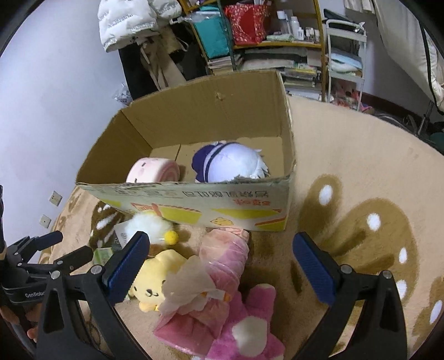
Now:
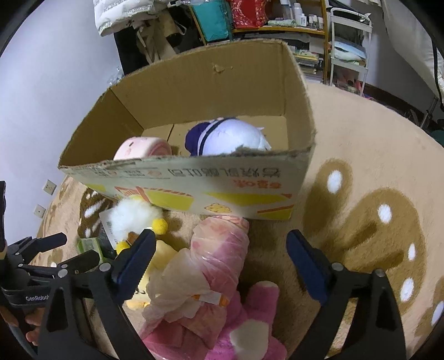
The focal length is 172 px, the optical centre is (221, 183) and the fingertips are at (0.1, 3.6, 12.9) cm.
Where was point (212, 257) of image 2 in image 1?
[217, 262]
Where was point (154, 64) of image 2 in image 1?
[163, 91]
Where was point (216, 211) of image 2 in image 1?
[220, 224]
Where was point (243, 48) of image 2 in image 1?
[242, 78]
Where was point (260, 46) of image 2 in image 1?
[257, 75]
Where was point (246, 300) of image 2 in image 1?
[246, 300]
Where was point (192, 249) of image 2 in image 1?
[200, 255]
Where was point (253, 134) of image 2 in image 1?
[251, 157]
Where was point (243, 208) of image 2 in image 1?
[243, 221]
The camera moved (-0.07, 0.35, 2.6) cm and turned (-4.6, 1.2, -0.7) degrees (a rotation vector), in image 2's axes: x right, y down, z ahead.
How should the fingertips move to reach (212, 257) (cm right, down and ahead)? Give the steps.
Match in image 1: (217, 262)
Lens distortion: too large to triangulate
Depth by eye ≈ 11.2 cm
Right of the camera ≈ -0.7 cm
Down from the camera ≈ 5.2 cm
Offset = (right, down, depth) - fingertips = (-0.7, 5.2, 11.2) - (0.1, 3.6, 12.9) = (-0.8, 1.6, -1.7) cm
Between the fingers? maybe
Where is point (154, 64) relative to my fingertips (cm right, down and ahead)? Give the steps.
Match in image 1: (163, 91)
Lens distortion: too large to triangulate
Depth by eye ≈ 15.8 cm
Right of the camera ≈ -8.0 cm
Down from the camera ≈ -14.4 cm
Offset = (right, down, depth) - fingertips = (-8.0, -14.4, 15.8) - (0.1, 3.6, 12.9) = (-8.1, -18.0, 2.9) cm
Between the fingers? no
